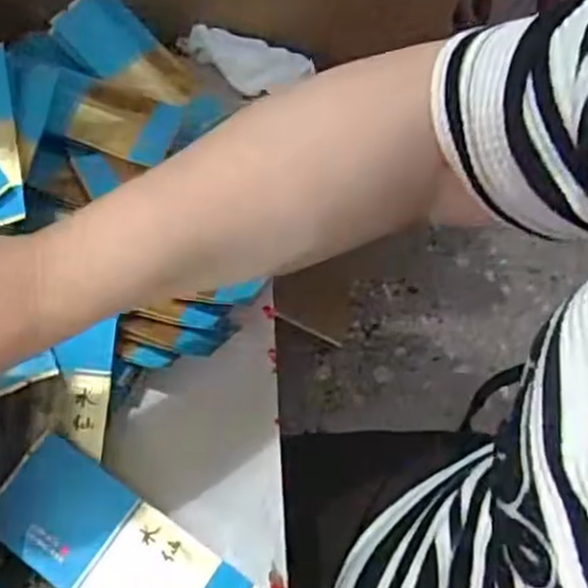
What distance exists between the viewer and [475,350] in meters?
1.189

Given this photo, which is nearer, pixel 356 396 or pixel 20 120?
pixel 20 120

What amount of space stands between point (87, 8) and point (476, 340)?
2.810 feet

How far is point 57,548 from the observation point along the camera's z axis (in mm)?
346

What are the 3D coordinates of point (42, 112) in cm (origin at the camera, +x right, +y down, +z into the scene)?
(-15.5, -11.2, 44.0)

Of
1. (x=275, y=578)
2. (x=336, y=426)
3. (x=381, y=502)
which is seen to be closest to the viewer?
(x=275, y=578)

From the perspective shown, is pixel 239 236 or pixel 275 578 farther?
pixel 275 578

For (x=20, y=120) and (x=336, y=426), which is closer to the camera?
(x=20, y=120)

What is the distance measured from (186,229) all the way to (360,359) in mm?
906

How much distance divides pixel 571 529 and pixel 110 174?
0.336m

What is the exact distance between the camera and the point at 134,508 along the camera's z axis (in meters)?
0.358

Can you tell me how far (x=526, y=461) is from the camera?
0.849ft

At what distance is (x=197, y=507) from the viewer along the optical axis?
14.69 inches

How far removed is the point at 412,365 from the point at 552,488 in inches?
36.48

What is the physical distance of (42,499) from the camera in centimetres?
35.5

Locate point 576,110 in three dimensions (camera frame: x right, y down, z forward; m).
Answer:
(0.098, -0.064, 0.267)

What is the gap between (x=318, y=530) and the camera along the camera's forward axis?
1.552 ft

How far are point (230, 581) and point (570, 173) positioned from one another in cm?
23.5

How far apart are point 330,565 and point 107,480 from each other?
0.164 metres

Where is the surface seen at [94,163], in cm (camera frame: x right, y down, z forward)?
(-12.9, -8.4, 46.4)

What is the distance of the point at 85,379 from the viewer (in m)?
0.380

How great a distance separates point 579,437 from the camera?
24.7 centimetres

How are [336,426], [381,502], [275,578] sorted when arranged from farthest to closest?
[336,426]
[381,502]
[275,578]
